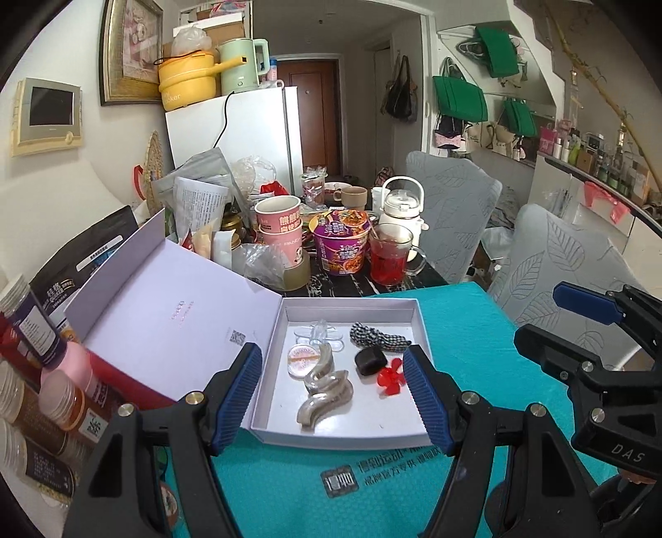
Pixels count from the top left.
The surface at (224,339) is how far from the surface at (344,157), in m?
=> About 3.786 meters, straight-line.
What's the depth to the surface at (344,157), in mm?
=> 3538 millimeters.
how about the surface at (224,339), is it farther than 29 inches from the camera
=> No
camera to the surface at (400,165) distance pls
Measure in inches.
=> It's about 85.1 inches away.
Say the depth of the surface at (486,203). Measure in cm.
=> Approximately 59.1 centimeters.
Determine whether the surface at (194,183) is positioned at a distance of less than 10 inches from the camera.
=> No
